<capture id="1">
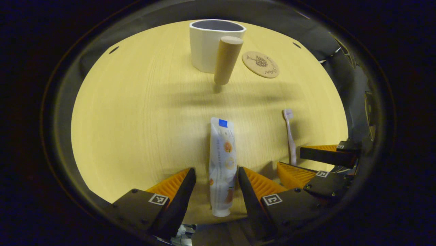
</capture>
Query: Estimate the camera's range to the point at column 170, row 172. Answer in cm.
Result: ~13.2 centimeters
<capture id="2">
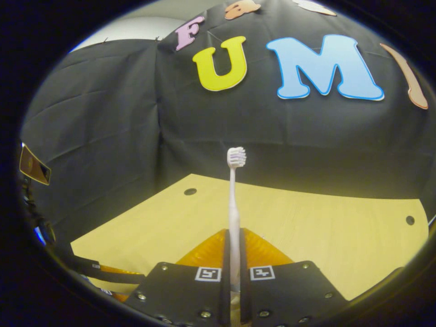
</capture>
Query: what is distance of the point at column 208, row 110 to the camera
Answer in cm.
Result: ~63.9 centimeters
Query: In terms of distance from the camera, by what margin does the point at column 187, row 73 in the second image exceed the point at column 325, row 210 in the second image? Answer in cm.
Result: ~31.8 centimeters
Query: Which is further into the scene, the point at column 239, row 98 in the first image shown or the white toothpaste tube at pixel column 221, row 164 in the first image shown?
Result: the point at column 239, row 98 in the first image shown
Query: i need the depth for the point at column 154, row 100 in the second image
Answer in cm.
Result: ~84.6 centimeters
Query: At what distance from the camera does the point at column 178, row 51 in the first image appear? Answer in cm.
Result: ~16.2 centimeters
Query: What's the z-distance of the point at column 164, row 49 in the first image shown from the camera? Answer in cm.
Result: ~15.8 centimeters
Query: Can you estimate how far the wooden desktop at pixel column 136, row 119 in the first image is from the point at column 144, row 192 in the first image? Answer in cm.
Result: ~12.6 centimeters
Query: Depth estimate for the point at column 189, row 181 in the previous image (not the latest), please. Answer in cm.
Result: ~10.6 centimeters
